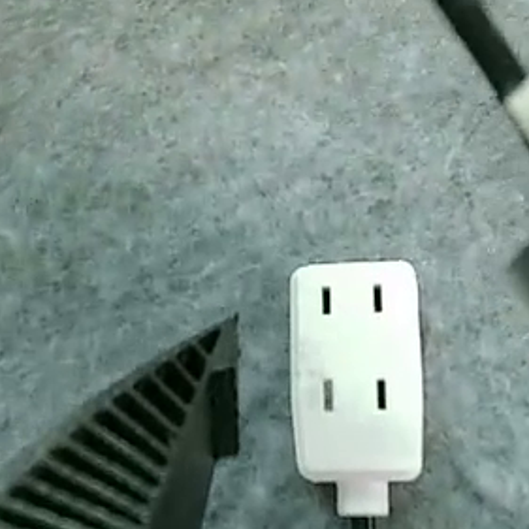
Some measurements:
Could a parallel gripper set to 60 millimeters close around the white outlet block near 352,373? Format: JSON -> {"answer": true}
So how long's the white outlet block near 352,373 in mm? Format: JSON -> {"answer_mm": 56}
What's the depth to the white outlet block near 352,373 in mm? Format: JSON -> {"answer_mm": 189}
